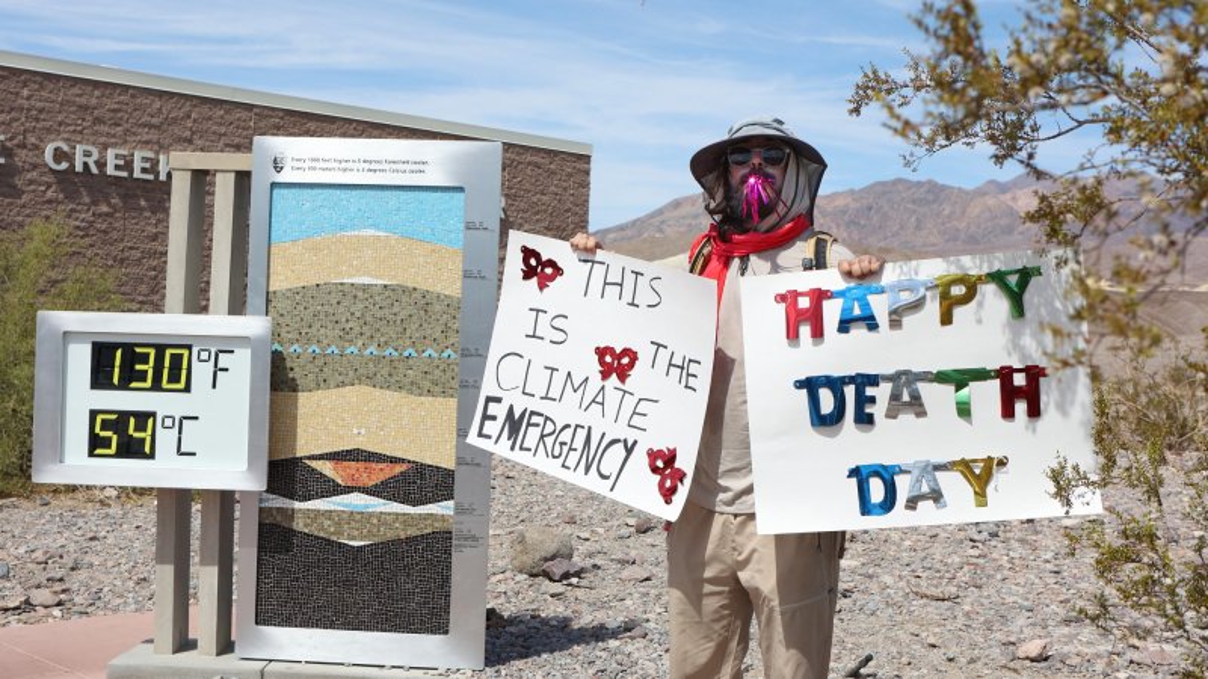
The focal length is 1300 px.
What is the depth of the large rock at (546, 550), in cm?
781.2
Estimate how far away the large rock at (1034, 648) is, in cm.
618.0
